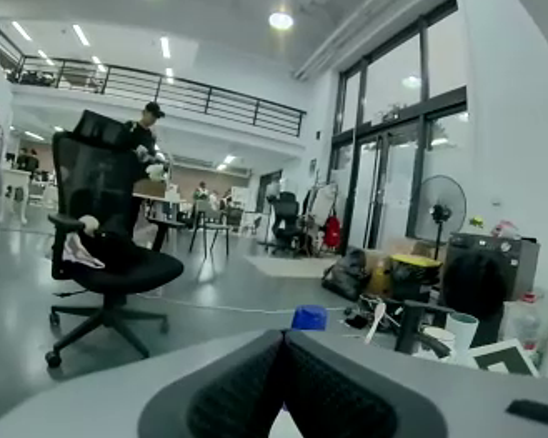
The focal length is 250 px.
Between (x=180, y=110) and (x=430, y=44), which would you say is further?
(x=180, y=110)

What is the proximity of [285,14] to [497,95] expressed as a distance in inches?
176.14

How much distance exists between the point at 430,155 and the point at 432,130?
399 mm

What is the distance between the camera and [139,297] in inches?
69.34

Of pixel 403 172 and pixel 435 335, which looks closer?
pixel 435 335

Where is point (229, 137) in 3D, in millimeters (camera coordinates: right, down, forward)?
(-1139, -2054, 6125)

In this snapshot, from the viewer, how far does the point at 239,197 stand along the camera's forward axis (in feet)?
26.515

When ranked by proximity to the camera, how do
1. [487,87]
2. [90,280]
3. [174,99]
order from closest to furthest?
[90,280] → [487,87] → [174,99]

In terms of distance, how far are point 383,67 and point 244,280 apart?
482.8 cm

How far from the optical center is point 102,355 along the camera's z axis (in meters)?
0.997

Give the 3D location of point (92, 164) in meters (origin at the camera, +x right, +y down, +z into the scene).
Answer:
(-0.963, -0.282, 1.161)

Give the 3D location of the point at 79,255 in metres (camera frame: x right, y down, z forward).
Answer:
(-0.736, 0.146, 0.823)

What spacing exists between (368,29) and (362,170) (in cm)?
296.7

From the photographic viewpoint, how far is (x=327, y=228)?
476.3 cm

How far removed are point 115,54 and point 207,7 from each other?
2980 millimetres

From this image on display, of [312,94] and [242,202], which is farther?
[242,202]

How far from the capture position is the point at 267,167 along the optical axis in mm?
8108

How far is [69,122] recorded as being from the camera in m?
5.243

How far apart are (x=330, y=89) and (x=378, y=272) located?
4.867 metres

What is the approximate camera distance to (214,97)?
6044 mm

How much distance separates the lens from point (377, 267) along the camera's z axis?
2777 millimetres

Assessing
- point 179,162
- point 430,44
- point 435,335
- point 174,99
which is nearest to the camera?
point 435,335

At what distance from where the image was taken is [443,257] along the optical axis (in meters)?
2.569
